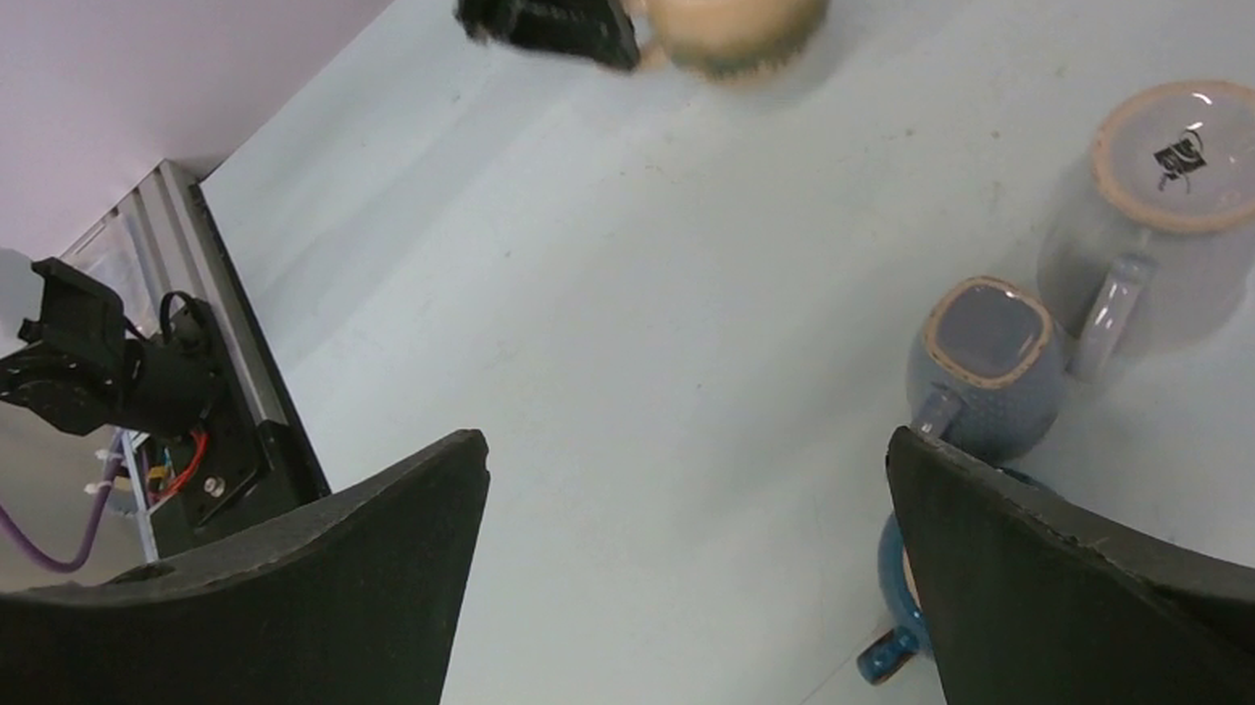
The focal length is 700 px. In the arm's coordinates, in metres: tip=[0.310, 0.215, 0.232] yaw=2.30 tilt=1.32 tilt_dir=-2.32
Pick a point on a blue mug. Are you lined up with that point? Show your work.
Blue mug: pixel (894, 604)
Spot straight below the gripper: (841, 568)
Gap right in the image: about 0.027 m
Gap up in the image: about -0.021 m
Image right, in the arm's axes = (cos(yaw), sin(yaw)) = (cos(2.30), sin(2.30)) = (-0.666, 0.746)
Image up, in the arm's axes = (-sin(yaw), cos(yaw)) = (-0.746, -0.666)
Move = gap right * image right + gap up * image up = 0.027 * (-0.666, 0.746) + (-0.021) * (-0.746, -0.666) = (-0.002, 0.034) m
Goal = tip + move = (0.310, 0.215) + (-0.002, 0.034) = (0.308, 0.249) m
Length of the move = sqrt((-0.002)^2 + 0.034^2) = 0.034 m
Lined up (within 0.02 m)? 0.034 >= 0.02, so no
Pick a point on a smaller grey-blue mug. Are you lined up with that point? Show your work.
Smaller grey-blue mug: pixel (986, 368)
Spot straight below the gripper: (841, 568)
Gap right in the image: about 0.073 m
Gap up in the image: about 0.058 m
Image right, in the arm's axes = (cos(yaw), sin(yaw)) = (cos(2.30), sin(2.30)) = (-0.666, 0.746)
Image up, in the arm's axes = (-sin(yaw), cos(yaw)) = (-0.746, -0.666)
Move = gap right * image right + gap up * image up = 0.073 * (-0.666, 0.746) + 0.058 * (-0.746, -0.666) = (-0.092, 0.016) m
Goal = tip + move = (0.310, 0.215) + (-0.092, 0.016) = (0.218, 0.231) m
Length of the move = sqrt((-0.092)^2 + 0.016^2) = 0.093 m
Lined up (within 0.02 m)? 0.093 >= 0.02, so no
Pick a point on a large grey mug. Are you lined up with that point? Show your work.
Large grey mug: pixel (1168, 215)
Spot straight below the gripper: (841, 568)
Gap right in the image: about 0.143 m
Gap up in the image: about 0.104 m
Image right, in the arm's axes = (cos(yaw), sin(yaw)) = (cos(2.30), sin(2.30)) = (-0.666, 0.746)
Image up, in the arm's axes = (-sin(yaw), cos(yaw)) = (-0.746, -0.666)
Move = gap right * image right + gap up * image up = 0.143 * (-0.666, 0.746) + 0.104 * (-0.746, -0.666) = (-0.173, 0.037) m
Goal = tip + move = (0.310, 0.215) + (-0.173, 0.037) = (0.137, 0.252) m
Length of the move = sqrt((-0.173)^2 + 0.037^2) = 0.177 m
Lined up (within 0.02 m)? 0.177 >= 0.02, so no
